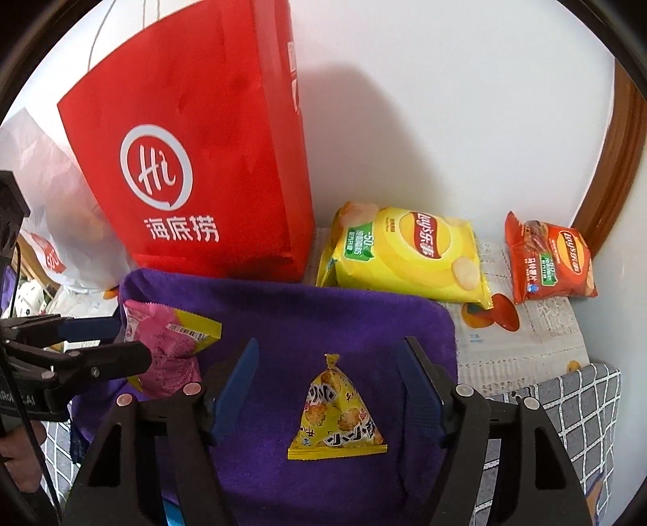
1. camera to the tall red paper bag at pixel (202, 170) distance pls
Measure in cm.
Its depth is about 15.4cm.
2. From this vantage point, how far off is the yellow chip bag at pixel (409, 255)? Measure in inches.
The yellow chip bag at pixel (409, 255) sits about 9.3in away.
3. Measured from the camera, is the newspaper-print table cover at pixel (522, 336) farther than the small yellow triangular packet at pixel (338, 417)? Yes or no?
Yes.
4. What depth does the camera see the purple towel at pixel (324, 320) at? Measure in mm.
Depth: 223mm.
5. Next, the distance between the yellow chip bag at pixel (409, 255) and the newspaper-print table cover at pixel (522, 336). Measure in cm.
About 16.7cm, straight-line.
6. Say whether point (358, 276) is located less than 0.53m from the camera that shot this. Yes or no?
Yes.
